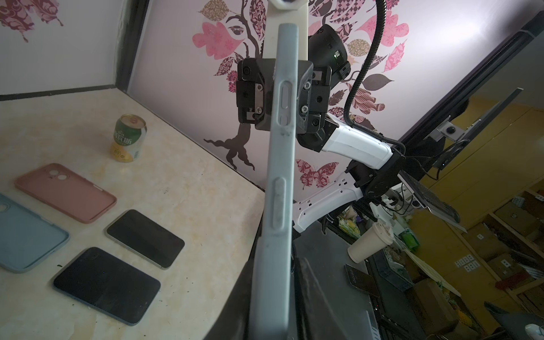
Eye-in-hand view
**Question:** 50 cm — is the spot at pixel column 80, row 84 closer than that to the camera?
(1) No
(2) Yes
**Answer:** 1

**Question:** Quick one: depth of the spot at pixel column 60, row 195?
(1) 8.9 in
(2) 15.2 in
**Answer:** 2

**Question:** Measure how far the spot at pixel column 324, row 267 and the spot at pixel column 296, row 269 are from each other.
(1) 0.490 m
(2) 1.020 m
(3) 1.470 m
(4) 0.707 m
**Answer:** 4

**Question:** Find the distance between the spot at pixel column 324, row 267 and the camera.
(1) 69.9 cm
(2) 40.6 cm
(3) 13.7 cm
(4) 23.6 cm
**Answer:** 1

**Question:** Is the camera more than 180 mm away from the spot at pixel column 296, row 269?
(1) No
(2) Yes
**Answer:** 1

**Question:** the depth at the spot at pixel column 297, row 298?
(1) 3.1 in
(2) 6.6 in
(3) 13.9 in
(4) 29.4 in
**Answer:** 1

